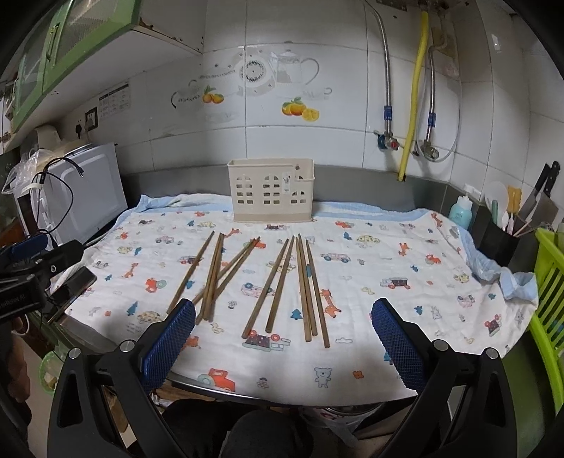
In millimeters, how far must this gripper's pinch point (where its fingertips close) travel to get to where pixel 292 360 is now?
147

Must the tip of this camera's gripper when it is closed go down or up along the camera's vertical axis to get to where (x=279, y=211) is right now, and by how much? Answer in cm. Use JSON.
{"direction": "up", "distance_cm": 10.2}

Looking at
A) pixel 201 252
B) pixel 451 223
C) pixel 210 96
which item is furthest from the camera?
pixel 210 96

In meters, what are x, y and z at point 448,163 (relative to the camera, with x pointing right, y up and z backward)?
(0.538, 0.245, -0.517)

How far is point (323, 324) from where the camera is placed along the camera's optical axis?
0.894ft

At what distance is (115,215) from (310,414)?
87.5 centimetres

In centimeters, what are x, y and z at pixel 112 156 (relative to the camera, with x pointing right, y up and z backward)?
(-53.3, 26.3, -49.3)

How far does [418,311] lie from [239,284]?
0.294 meters

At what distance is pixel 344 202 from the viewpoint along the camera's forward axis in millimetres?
607

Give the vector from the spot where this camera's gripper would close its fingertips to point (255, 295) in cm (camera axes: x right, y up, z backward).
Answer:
(-4.2, -4.9, -19.4)

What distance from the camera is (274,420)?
277 mm

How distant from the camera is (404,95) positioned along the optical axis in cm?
43.5

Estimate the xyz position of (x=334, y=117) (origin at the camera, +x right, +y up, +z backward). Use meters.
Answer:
(0.141, 0.329, -0.507)

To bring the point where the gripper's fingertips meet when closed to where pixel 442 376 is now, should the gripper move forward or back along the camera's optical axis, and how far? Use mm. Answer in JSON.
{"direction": "back", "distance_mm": 83}

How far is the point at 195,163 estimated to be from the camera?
602 mm

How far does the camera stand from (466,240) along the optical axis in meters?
0.399

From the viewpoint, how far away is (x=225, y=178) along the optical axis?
594 mm

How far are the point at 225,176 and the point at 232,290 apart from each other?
37.8cm

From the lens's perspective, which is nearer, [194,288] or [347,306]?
[347,306]

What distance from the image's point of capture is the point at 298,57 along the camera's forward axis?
1.385 feet

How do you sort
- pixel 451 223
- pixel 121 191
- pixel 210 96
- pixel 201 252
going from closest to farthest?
pixel 201 252
pixel 451 223
pixel 210 96
pixel 121 191

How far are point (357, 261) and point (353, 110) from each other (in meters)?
0.405

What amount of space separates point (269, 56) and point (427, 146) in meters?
0.496

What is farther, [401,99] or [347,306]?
[401,99]

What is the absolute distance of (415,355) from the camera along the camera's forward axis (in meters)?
0.063

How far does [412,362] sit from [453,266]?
1.440 ft

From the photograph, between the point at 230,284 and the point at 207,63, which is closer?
the point at 230,284
